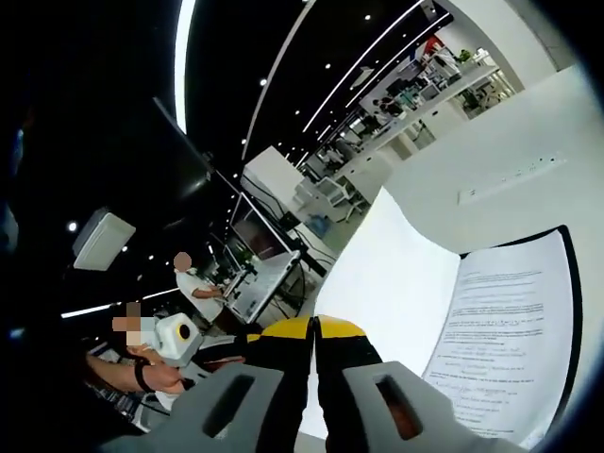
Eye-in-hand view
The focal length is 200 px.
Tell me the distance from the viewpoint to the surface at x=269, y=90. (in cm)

Looks like 293.8 centimeters.

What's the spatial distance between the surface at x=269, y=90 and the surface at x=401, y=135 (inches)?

96.9 inches

